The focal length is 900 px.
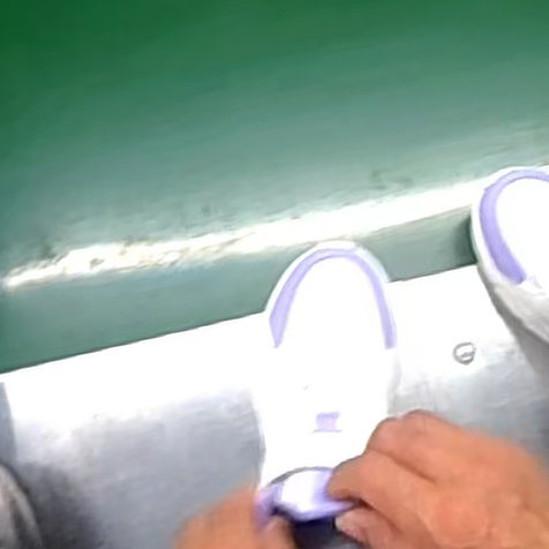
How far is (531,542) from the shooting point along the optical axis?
41.6cm

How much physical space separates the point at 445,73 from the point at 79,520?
0.422 metres

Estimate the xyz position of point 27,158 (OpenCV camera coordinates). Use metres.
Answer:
(-0.186, -0.088, 0.682)

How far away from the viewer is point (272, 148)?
2.252 ft

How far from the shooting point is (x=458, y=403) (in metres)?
0.611

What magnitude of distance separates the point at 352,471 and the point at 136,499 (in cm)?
21.0

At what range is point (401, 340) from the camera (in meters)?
0.618

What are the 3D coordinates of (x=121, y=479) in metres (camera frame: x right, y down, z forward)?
(-0.098, 0.130, 0.615)

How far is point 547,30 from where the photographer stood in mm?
705

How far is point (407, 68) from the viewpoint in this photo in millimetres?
709

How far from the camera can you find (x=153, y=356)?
663mm

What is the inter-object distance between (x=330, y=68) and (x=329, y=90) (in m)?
0.018

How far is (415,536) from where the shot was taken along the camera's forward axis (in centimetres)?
42.0

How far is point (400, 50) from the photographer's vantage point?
0.709 m

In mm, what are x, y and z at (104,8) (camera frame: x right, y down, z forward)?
(-136, -212, 706)

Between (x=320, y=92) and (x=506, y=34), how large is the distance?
161 mm
